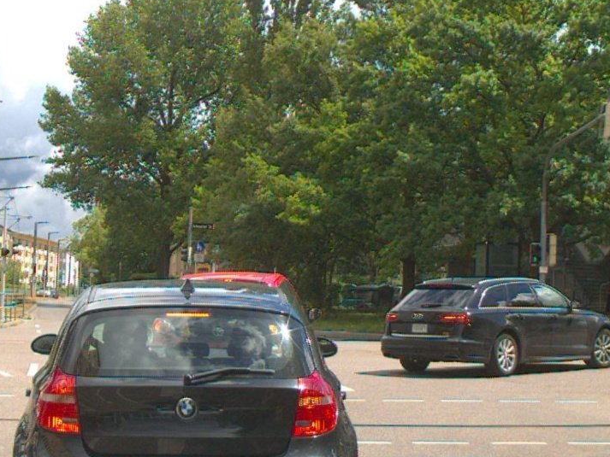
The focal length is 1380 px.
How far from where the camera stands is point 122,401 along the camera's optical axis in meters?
6.19

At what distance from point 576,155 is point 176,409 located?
118ft

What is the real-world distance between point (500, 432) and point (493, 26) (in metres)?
31.5

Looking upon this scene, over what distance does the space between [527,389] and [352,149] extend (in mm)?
33000

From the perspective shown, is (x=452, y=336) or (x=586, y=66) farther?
(x=586, y=66)

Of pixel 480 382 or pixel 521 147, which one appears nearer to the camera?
pixel 480 382

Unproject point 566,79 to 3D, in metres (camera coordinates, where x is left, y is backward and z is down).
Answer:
(-7.63, -41.22, -4.14)

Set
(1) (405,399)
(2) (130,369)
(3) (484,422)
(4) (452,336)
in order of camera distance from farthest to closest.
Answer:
(4) (452,336) > (1) (405,399) > (3) (484,422) > (2) (130,369)

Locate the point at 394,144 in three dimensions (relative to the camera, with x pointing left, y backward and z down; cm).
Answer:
(-313, -4870, -279)

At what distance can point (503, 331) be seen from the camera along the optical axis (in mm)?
20990

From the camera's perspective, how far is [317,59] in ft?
181

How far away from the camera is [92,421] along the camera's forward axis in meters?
6.23

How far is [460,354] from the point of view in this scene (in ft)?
68.2

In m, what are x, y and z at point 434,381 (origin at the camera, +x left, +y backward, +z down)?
(-1.79, -19.35, 2.03)

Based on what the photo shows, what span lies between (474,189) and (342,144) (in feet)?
31.4

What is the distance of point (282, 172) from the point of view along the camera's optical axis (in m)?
55.5

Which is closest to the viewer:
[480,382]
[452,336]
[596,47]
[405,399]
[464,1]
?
[405,399]

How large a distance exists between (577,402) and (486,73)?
2619cm

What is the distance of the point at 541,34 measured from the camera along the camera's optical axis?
1671 inches

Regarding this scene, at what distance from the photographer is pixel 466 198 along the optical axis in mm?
42189

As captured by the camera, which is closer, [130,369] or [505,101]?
[130,369]

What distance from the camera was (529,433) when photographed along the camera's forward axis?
13.1 meters

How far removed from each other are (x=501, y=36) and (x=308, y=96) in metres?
13.9
